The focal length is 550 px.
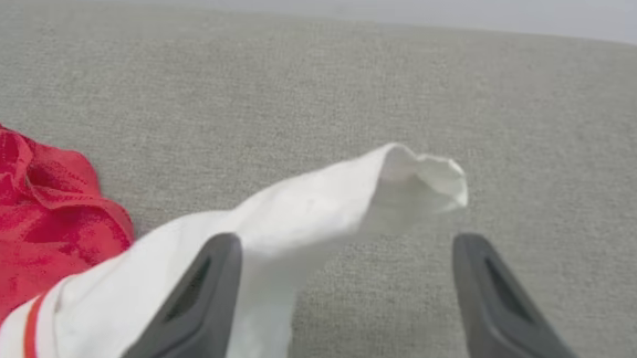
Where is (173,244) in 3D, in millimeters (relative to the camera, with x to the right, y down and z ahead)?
(-38, 17, 142)

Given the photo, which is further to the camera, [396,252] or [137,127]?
[137,127]

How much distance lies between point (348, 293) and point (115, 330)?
0.116 meters

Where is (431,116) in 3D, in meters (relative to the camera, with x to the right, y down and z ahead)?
(0.068, -0.037, 0.323)

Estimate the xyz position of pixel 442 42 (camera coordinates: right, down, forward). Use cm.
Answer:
(9.2, -10.0, 40.2)

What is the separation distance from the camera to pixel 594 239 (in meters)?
0.259

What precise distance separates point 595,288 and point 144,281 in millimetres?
200

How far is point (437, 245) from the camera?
0.822ft

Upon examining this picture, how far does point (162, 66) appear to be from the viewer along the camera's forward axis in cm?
35.4

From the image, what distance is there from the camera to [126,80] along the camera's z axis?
341mm

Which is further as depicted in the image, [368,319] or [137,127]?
[137,127]

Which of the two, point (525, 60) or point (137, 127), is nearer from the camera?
point (137, 127)

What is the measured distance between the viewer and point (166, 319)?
8.5 cm

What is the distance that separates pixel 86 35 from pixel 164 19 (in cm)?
5.8

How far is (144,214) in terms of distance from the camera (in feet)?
0.851

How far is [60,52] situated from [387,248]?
0.857 feet

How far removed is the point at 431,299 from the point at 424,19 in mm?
440

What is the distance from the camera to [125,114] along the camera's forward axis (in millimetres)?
314

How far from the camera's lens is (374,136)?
0.306m

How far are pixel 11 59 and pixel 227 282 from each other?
33.3 cm

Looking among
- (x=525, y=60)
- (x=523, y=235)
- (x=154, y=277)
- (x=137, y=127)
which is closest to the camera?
(x=154, y=277)

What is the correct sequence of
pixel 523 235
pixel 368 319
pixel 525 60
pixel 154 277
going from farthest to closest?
pixel 525 60 → pixel 523 235 → pixel 368 319 → pixel 154 277

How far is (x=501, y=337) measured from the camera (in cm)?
7.9
